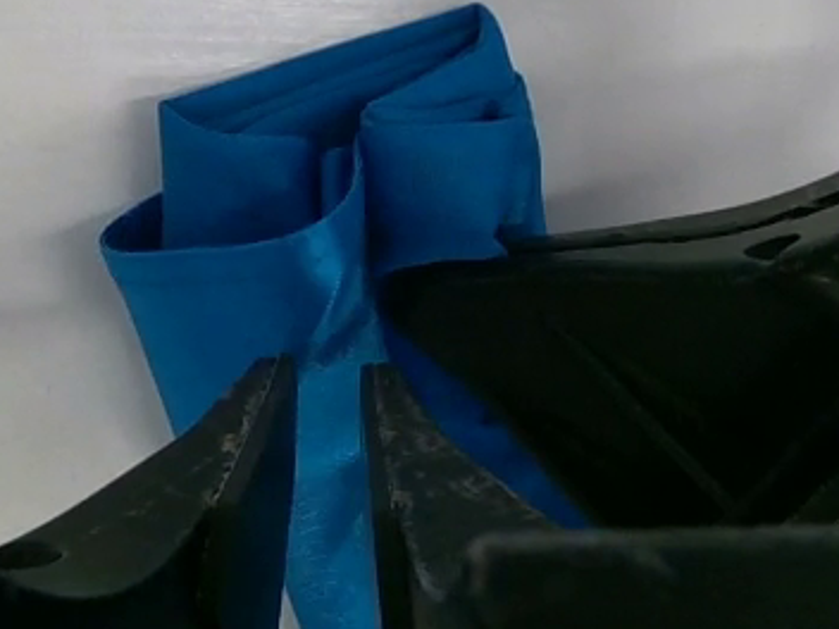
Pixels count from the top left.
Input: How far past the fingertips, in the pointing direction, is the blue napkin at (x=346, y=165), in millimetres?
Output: About 49 millimetres, forward only.
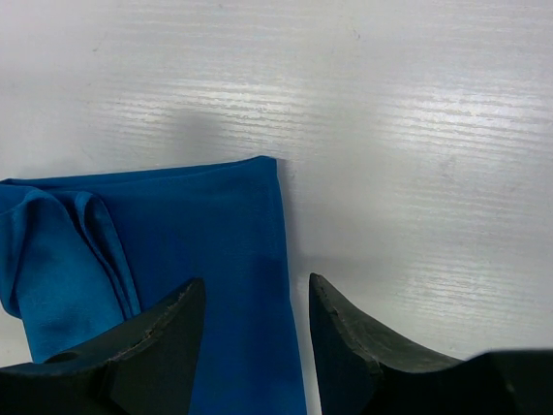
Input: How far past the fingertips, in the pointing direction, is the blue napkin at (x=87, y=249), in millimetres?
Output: About 45 millimetres, forward only.
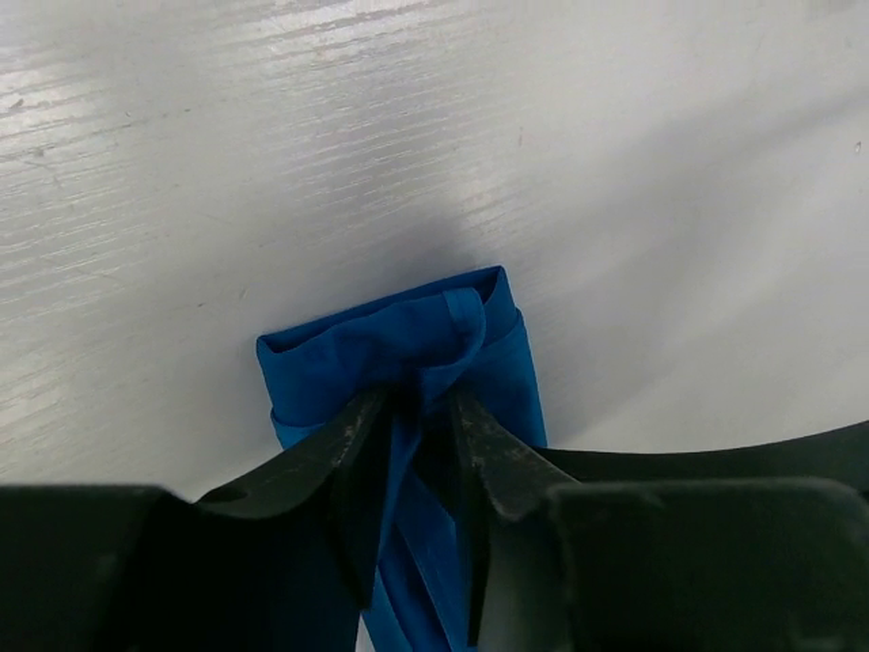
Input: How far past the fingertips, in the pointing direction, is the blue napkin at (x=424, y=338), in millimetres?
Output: About 8 millimetres, forward only.
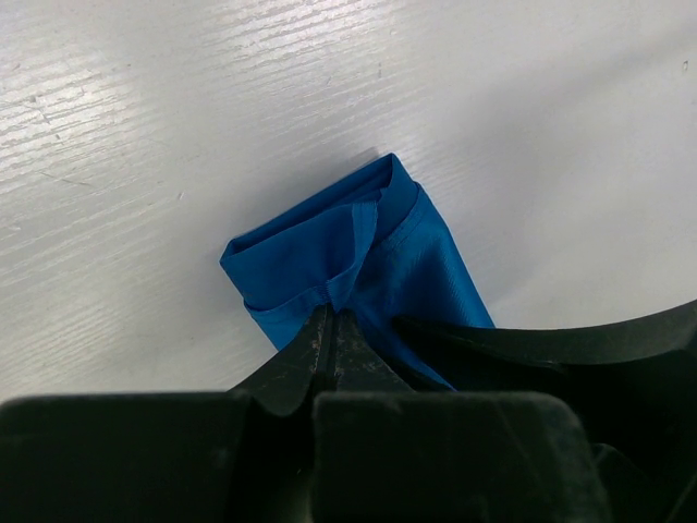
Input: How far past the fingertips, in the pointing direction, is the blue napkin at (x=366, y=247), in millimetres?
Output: About 18 millimetres, forward only.
